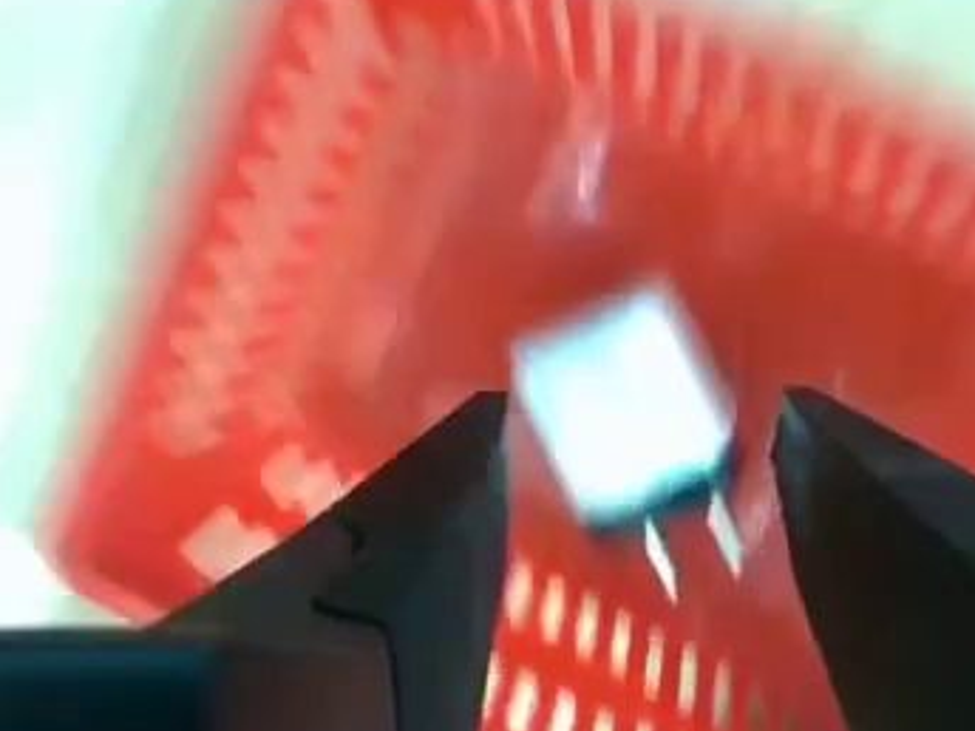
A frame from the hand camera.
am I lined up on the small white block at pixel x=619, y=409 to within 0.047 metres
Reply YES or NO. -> YES
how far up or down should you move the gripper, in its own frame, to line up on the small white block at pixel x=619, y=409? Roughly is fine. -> 0.02 metres down
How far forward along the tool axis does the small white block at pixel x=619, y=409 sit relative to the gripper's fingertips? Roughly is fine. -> Around 0.05 metres
